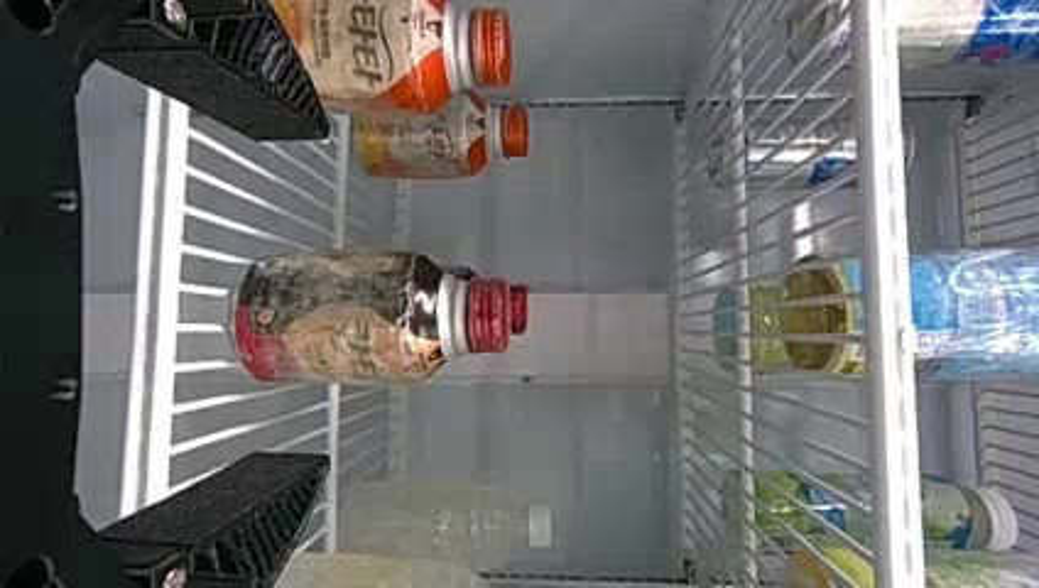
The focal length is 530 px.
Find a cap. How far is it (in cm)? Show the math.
Position in the image: (488, 50)
Edge pixels: (471, 47), (510, 47)
Size in pixels = 510 − 471 = 39 px
Actual size ≈ 2.0 cm
Depth = focal length × actual size / size in pixels = 530 × 2.0 / 39 = 27.2 cm
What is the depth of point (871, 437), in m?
0.194
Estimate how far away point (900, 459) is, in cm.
18.9
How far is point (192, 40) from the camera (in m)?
0.114
